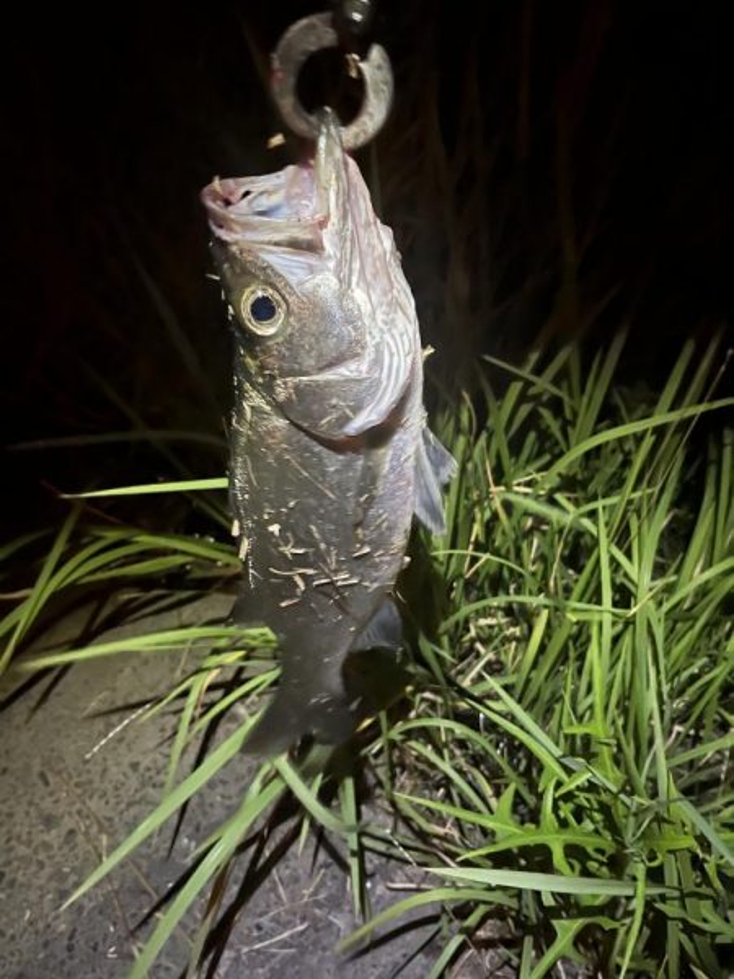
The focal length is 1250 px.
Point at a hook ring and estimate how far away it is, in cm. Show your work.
Position in the image: (296, 59)
Endpoints: (279, 41), (382, 123)
Apparent span = √((382 − 279)² + (123 − 41)²) = 132 px
Real span ≈ 6.0 cm
Depth = focal length × real span / apparent span = 1250 × 6.0 / 132 = 56.8 cm
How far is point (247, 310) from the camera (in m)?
0.655
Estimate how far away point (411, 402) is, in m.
0.671
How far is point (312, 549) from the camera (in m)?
0.719
